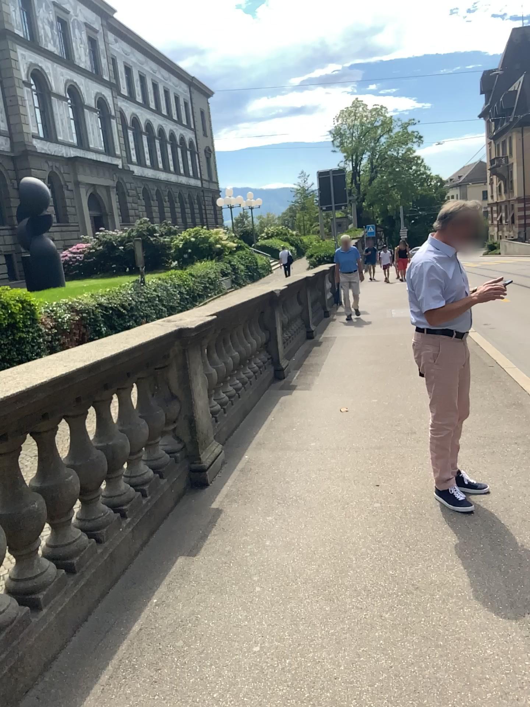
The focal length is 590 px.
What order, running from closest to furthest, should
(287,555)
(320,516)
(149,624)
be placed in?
(149,624), (287,555), (320,516)

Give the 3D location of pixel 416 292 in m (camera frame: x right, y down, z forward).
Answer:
(0.82, -0.28, 3.15)

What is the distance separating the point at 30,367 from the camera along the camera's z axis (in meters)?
2.22

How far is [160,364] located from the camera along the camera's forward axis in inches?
137

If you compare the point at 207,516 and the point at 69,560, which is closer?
the point at 69,560

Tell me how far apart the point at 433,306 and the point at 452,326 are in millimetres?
164

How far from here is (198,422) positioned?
12.5 ft

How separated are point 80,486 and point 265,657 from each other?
1058 mm

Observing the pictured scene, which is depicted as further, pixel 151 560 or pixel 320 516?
pixel 320 516

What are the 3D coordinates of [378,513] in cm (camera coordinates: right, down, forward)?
(63, 92, 322)

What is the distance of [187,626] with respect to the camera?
7.63 ft

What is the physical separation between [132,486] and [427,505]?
5.33 feet

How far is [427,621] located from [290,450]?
2081 millimetres

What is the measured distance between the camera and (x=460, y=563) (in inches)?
106

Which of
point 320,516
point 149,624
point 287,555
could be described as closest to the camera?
point 149,624

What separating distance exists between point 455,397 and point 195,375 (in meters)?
1.59

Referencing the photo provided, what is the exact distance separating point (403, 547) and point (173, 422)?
1.53 meters

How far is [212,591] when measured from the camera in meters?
2.57

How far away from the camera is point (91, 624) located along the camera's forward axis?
2365mm

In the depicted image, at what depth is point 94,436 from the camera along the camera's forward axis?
9.24 feet

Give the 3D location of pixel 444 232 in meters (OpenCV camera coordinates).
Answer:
(0.95, -0.60, 3.09)

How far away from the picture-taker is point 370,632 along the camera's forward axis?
88.5 inches

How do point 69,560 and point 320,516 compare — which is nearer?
point 69,560
